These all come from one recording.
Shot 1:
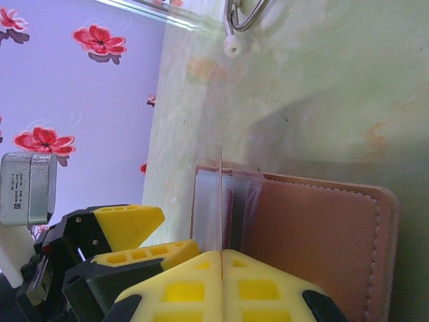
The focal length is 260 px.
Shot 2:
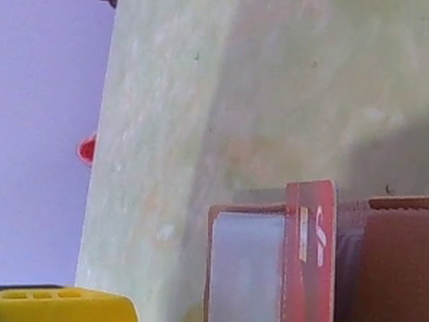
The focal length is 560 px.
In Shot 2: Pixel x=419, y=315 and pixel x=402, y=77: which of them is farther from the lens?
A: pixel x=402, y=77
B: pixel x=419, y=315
A: pixel x=402, y=77

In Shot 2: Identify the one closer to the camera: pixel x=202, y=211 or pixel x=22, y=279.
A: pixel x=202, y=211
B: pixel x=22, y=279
A: pixel x=202, y=211

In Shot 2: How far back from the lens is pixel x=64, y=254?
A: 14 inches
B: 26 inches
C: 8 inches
B: 26 inches

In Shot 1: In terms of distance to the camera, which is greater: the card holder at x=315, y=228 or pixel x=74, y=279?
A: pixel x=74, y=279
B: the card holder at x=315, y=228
A: pixel x=74, y=279

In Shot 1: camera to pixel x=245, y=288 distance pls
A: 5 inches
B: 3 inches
B: 3 inches

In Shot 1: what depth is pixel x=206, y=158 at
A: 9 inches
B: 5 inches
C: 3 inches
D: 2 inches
A: 9 inches

